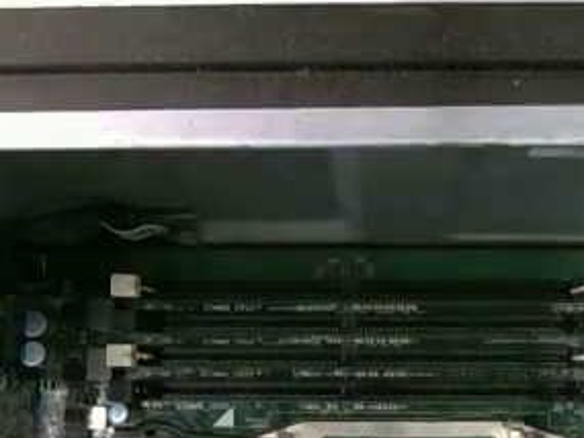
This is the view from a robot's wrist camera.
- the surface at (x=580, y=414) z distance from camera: 9 inches
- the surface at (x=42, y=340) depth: 10 inches
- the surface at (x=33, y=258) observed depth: 10 inches
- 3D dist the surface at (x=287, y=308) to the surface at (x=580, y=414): 4 inches
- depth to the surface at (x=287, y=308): 10 inches
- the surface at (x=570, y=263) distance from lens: 10 inches
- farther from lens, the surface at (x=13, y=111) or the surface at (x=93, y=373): the surface at (x=93, y=373)
